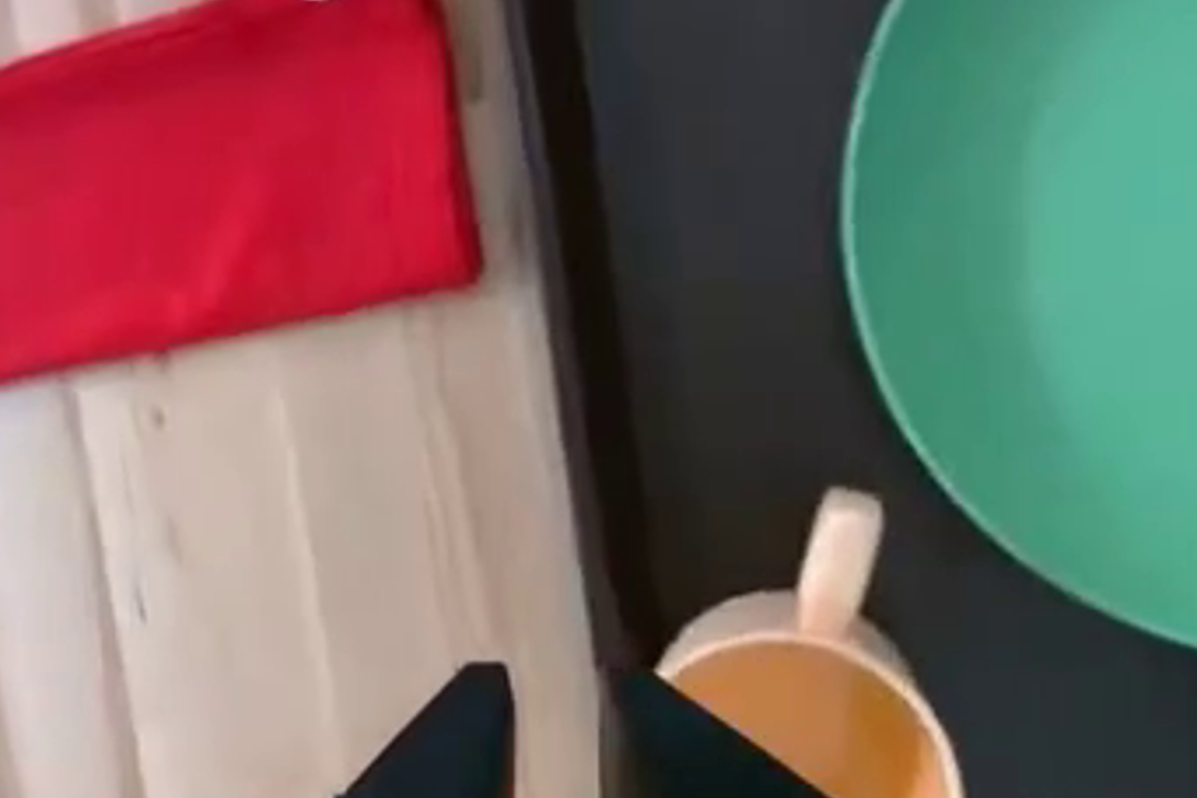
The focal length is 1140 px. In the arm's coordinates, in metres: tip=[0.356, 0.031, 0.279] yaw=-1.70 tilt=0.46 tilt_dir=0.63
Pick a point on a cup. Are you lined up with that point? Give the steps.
Cup: pixel (782, 659)
Going straight down, the gripper lands at: (773, 570)
Gap right in the image ~ 0.007 m
Gap up in the image ~ -0.018 m
Image right, in the arm's axes = (cos(yaw), sin(yaw)) = (cos(-1.70), sin(-1.70)) = (-0.129, -0.992)
Image up, in the arm's axes = (-sin(yaw), cos(yaw)) = (0.992, -0.129)
Move = gap right * image right + gap up * image up = 0.007 * (-0.129, -0.992) + (-0.018) * (0.992, -0.129) = (-0.019, -0.005) m
Goal = tip + move = (0.356, 0.031) + (-0.019, -0.005) = (0.337, 0.026) m
Distance to move = sqrt((-0.019)**2 + (-0.005)**2) = 0.01965 m
Lined up (within 0.02 m)? 0.01965 < 0.02, so yes
